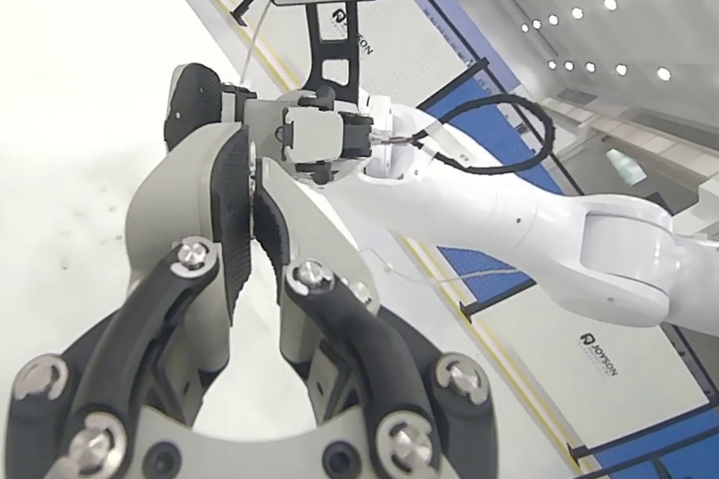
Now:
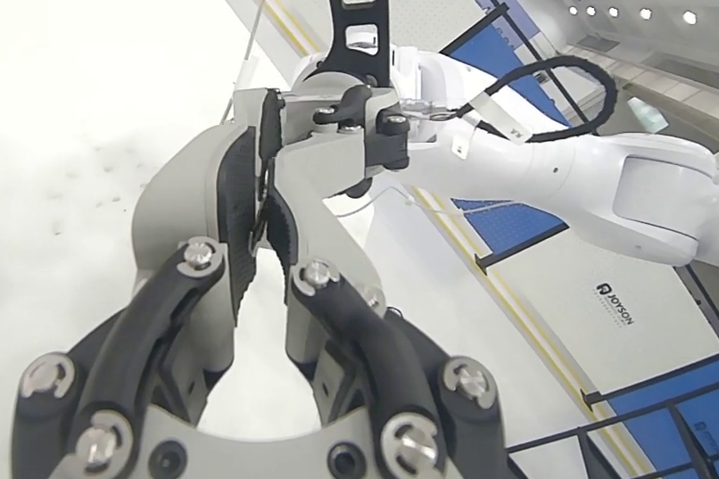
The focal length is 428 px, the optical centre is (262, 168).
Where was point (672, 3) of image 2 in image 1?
[646, 59]
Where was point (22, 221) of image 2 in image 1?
[33, 254]
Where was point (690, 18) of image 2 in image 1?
[663, 74]
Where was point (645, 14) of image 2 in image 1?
[621, 70]
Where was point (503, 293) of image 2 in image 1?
[488, 342]
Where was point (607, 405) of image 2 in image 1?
[593, 459]
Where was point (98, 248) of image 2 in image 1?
[99, 281]
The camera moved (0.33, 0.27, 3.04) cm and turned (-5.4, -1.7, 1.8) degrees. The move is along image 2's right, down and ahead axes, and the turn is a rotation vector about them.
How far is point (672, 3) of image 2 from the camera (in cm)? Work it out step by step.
Same point in image 1: (646, 59)
Lens distortion: too large to triangulate
Estimated depth ≈ 523.5 cm
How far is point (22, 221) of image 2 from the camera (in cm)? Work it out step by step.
Same point in image 1: (33, 254)
Lens distortion: small
Corrected for the turn = (33, 254) rotated by (5.4, 1.7, -1.8) degrees = (54, 218)
Parallax in x = 54 - 22 = 32 px
Pixels from centre = 54 - 262 = -208 px
Depth = (focal length · move right - pixels from centre · move ahead) / parallax = (428 · 0.33 - (-208) · 3.04) / 32 = (141.24 - (-632.32)) / 32 = 773.56 / 32 = 24.2 cm
